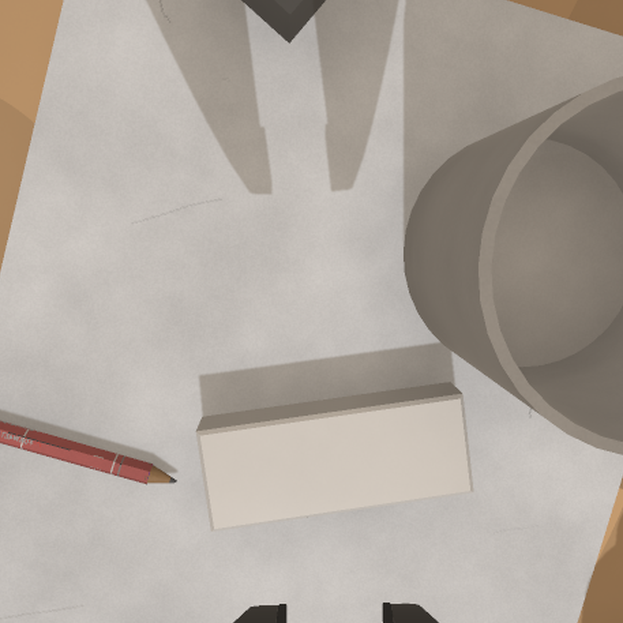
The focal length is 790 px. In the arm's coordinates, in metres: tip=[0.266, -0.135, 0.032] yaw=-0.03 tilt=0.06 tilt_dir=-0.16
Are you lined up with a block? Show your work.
Block: pixel (334, 456)
Where the gripper would land: (314, 459)
Offset right in the picture ≈ 0.007 m
Offset up in the picture ≈ 0.001 m
Picture right, in the arm's axes = (cos(yaw), sin(yaw)) = (cos(-0.03), sin(-0.03)) = (1.000, -0.030)
Picture up, in the arm's axes = (-sin(yaw), cos(yaw)) = (0.030, 1.000)
Move = offset right × picture right + offset up × picture up = 0.007 × (1.000, -0.030) + 0.001 × (0.030, 1.000) = (0.007, 0.001) m
Goal = tip + move = (0.266, -0.135) + (0.007, 0.001) = (0.273, -0.134) m
Distance to move = √(0.007² + 0.001²) = 0.007 m
Lined up (within 0.02 m)? 0.007 < 0.02, so yes
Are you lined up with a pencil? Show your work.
Pencil: pixel (34, 441)
Where the gripper would land: (314, 459)
Offset right in the picture ≈ -0.098 m
Offset up in the picture ≈ 0.004 m
Picture right, in the arm's axes = (cos(yaw), sin(yaw)) = (cos(-0.03), sin(-0.03)) = (1.000, -0.030)
Picture up, in the arm's axes = (-sin(yaw), cos(yaw)) = (0.030, 1.000)
Move = offset right × picture right + offset up × picture up = -0.098 × (1.000, -0.030) + 0.004 × (0.030, 1.000) = (-0.098, 0.007) m
Goal = tip + move = (0.266, -0.135) + (-0.098, 0.007) = (0.168, -0.128) m
Distance to move = √((-0.098)² + 0.007²) = 0.098 m
Lined up (within 0.02 m)? 0.098 ≥ 0.02, so no
